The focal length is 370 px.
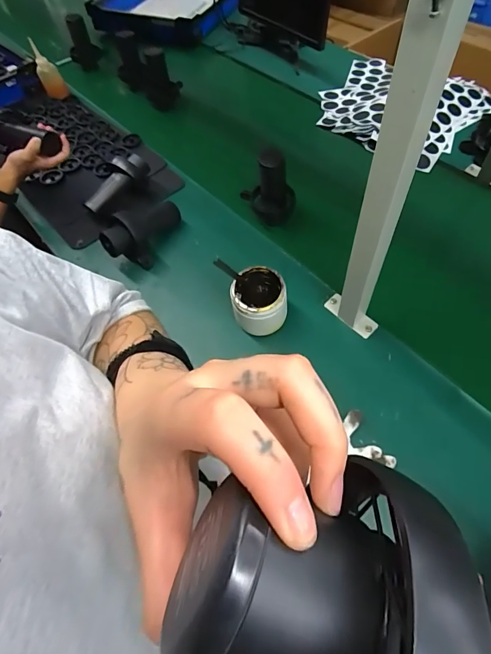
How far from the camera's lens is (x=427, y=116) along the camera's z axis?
307mm

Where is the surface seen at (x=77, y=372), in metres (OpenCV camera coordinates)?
(-0.105, 0.023, 0.263)

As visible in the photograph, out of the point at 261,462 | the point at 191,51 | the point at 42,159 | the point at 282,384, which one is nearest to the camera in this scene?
the point at 261,462

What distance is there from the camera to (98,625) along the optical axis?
0.22m

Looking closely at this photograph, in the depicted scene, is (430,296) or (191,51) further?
(191,51)

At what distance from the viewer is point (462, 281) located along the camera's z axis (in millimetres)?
773

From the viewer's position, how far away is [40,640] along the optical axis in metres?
0.20

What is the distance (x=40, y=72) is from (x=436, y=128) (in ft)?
3.63

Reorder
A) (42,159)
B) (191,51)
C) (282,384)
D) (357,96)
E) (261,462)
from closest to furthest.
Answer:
(261,462) → (282,384) → (42,159) → (357,96) → (191,51)

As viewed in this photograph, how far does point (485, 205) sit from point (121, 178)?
0.82m

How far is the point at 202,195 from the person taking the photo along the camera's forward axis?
84.3cm

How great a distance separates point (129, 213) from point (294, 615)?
2.446 feet

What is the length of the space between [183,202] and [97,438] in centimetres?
70.2

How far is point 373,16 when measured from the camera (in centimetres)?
157.6

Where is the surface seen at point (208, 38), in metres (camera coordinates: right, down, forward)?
(-0.133, -1.029, 1.152)

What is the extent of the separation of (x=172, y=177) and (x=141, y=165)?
106 millimetres

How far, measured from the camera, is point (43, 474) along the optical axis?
8.91 inches

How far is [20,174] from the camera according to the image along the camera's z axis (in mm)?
763

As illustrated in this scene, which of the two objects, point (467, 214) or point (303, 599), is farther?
point (467, 214)

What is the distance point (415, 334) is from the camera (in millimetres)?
823

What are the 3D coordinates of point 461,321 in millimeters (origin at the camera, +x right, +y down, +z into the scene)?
(470, -23, 783)

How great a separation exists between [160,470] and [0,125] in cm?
90.9

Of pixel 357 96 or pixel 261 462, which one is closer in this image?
pixel 261 462
